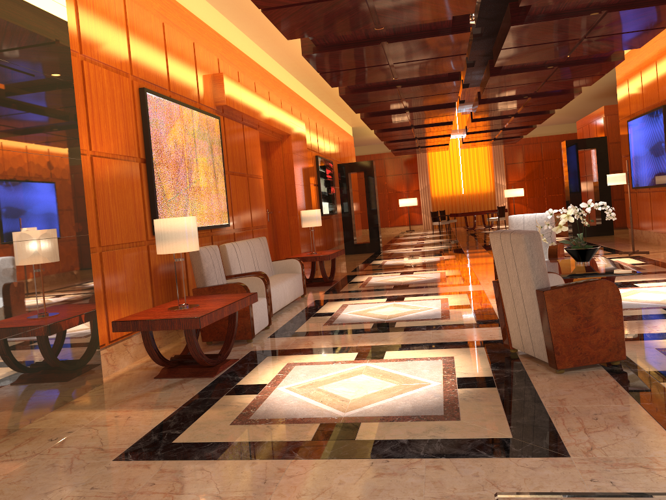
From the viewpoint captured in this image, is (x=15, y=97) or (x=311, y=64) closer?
(x=15, y=97)

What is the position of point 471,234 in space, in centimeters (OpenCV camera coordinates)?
(488, 25, 2036)

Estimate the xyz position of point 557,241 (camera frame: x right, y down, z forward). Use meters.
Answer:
(5.55, 0.35, 14.23)

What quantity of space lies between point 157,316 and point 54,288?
0.75 m

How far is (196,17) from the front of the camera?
729cm

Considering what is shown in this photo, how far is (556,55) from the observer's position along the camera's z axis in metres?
8.80

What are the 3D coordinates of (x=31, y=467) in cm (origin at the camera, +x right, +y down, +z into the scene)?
(-160, 127, 305)

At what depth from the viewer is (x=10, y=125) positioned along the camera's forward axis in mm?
3819

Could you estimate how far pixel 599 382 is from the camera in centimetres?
360

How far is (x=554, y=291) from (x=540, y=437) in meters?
1.18

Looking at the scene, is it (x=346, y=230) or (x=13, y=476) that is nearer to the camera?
(x=13, y=476)

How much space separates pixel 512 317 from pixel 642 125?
8.91m

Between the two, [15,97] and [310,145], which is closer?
[15,97]

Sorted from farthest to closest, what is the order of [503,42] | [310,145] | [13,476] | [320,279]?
[310,145]
[320,279]
[503,42]
[13,476]

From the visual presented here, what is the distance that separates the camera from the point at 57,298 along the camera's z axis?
163 inches

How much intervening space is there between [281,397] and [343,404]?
0.48m

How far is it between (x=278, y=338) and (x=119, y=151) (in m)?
2.33

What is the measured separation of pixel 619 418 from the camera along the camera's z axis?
3007 millimetres

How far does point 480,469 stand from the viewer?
2586 millimetres

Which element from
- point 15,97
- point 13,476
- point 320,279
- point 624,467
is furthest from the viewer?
point 320,279

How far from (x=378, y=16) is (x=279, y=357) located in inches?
149

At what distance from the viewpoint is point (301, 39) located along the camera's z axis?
24.8ft

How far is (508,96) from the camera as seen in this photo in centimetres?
1261
